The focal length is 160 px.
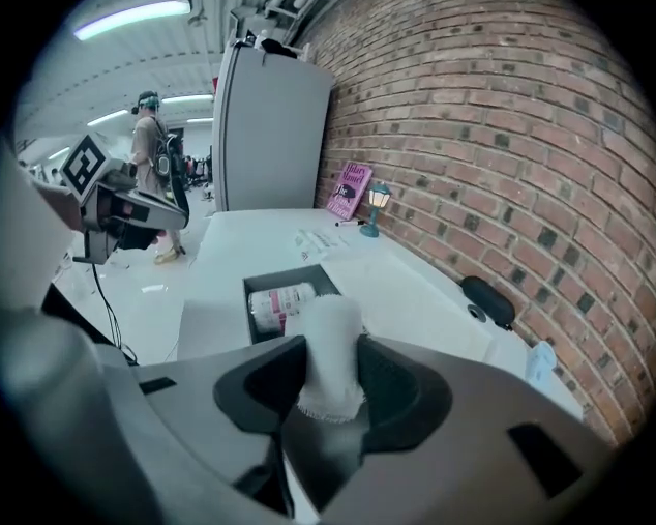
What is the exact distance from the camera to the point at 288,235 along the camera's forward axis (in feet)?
1.471

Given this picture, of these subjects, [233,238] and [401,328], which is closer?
[401,328]

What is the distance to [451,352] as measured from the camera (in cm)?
12.1

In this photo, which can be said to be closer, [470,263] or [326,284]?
[326,284]

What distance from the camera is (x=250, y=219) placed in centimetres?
52.0

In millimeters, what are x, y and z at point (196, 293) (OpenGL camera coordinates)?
(-224, -53, -219)

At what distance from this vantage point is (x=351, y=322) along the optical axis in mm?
109

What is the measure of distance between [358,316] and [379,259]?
16.1cm

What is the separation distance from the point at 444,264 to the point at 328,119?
98.9cm

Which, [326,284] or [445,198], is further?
[445,198]

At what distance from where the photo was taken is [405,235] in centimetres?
51.4

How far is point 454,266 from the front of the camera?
38.0cm

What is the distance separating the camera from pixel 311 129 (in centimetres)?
67.4

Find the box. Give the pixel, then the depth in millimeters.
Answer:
(258, 283), 198 millimeters

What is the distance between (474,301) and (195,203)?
4108 millimetres

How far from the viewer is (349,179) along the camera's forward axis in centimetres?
63.5

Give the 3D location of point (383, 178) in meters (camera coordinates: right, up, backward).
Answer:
(0.214, 0.325, -0.543)

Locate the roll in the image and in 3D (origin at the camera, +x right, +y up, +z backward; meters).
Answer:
(331, 353), at (0.002, -0.061, -0.097)

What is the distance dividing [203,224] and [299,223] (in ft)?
7.672
